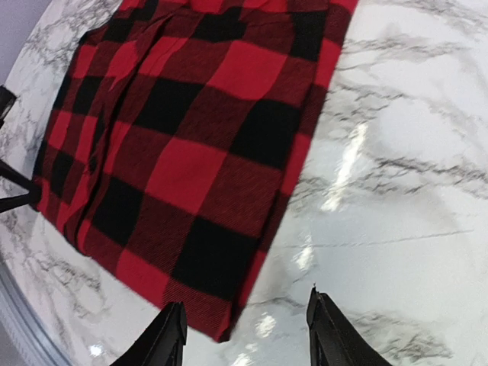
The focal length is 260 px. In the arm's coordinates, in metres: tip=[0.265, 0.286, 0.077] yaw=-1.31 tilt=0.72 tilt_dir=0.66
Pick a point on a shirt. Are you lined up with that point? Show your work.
Shirt: pixel (187, 108)
Going straight down, the gripper lands at: (274, 282)
Gap right in the image ≈ -0.055 m
Gap up in the image ≈ 0.119 m
Image right, in the arm's axes = (cos(yaw), sin(yaw)) = (cos(-1.31), sin(-1.31)) = (0.258, -0.966)
Image up, in the arm's axes = (-sin(yaw), cos(yaw)) = (0.966, 0.258)
Move = gap right × image right + gap up × image up = -0.055 × (0.258, -0.966) + 0.119 × (0.966, 0.258) = (0.101, 0.084) m
New position = tip + move = (0.265, 0.286) + (0.101, 0.084) = (0.366, 0.370) m
Distance to move = √(0.101² + 0.084²) = 0.131 m
Lined up (within 0.02 m)? 0.131 ≥ 0.02, so no
